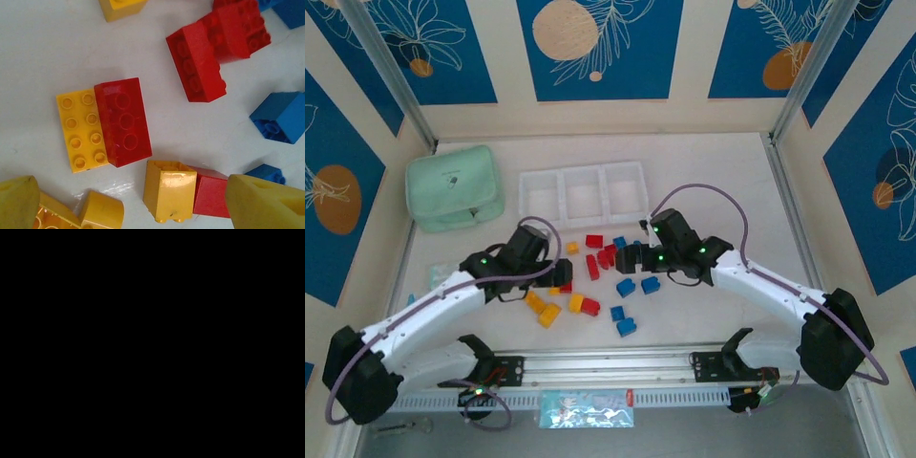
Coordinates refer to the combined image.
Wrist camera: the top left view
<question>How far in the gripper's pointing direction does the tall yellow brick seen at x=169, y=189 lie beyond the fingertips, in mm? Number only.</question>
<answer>56</answer>
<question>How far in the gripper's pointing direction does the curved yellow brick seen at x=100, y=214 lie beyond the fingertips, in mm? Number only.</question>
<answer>49</answer>
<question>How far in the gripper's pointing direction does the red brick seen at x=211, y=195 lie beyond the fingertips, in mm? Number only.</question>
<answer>62</answer>
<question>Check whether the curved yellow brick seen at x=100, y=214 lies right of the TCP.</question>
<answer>no</answer>
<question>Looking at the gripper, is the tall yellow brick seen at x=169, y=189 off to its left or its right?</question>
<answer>right</answer>
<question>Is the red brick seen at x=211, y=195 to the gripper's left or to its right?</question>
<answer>right</answer>
